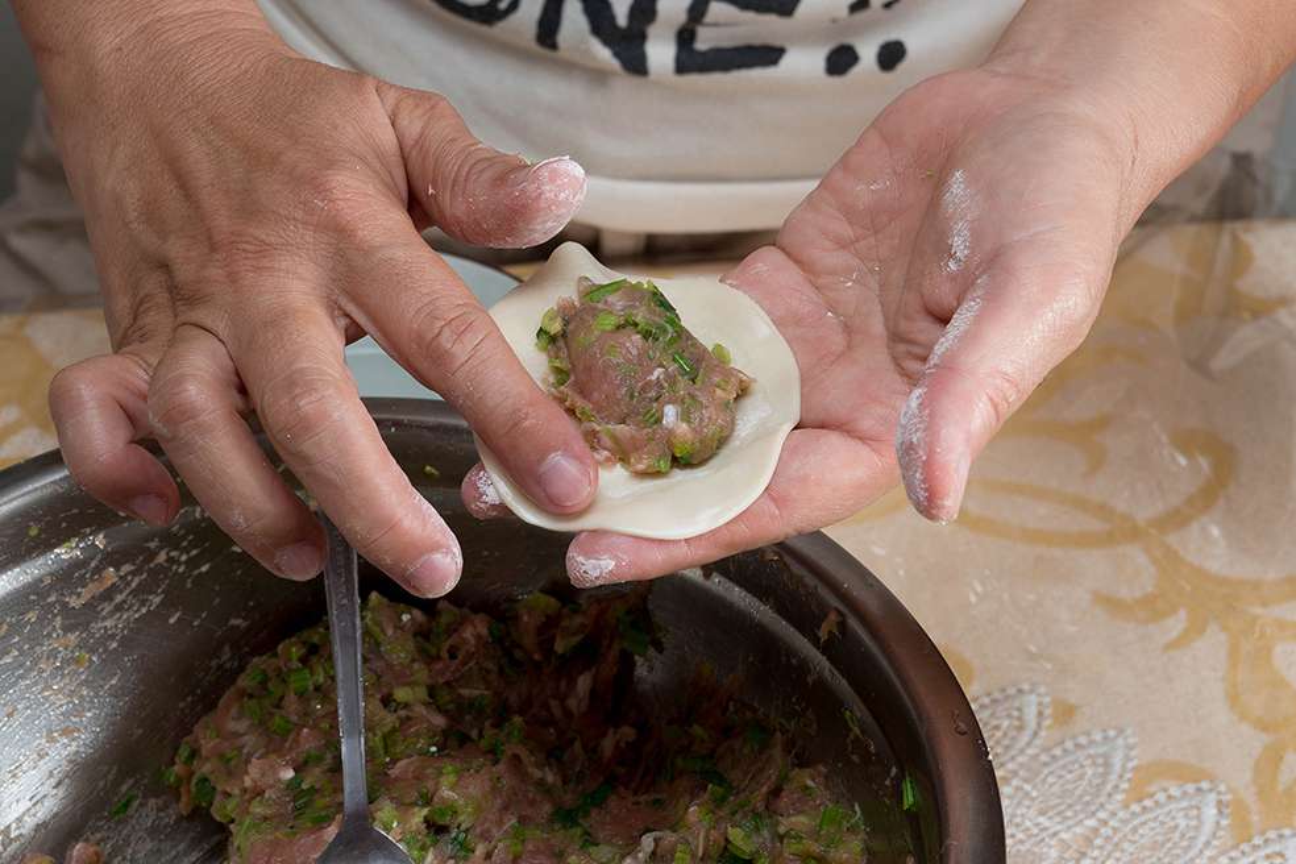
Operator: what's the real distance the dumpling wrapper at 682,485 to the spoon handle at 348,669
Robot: approx 10.4cm
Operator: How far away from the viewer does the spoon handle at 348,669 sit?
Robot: The spoon handle at 348,669 sits about 54.8cm away.
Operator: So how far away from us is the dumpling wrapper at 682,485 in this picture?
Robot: Its depth is about 56.1cm.
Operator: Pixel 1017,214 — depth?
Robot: The camera is 53.3cm from pixel 1017,214.
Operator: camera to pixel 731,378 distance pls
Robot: The depth is 58.9cm.
